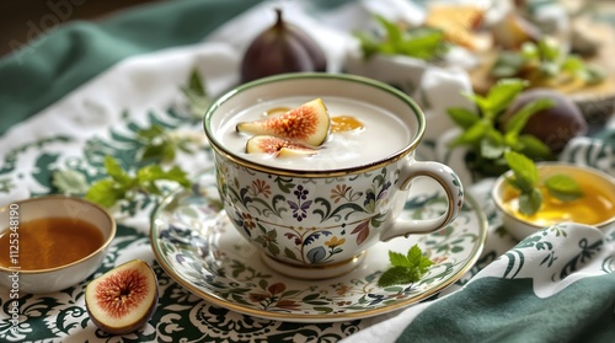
**Question:** Roughly how long would you say the porcelain saucer at pixel (293, 299) is? I need it in millimetres.
**Answer:** roughly 150 mm

**Question:** Measure the width of the ornate floral teacup at pixel (322, 189) from the image. I need it in millimetres.
**Answer:** roughly 112 mm

**Question:** What is the real-world size of the halved fig at pixel (294, 124) at its longest? I need it in millimetres.
**Answer:** roughly 43 mm

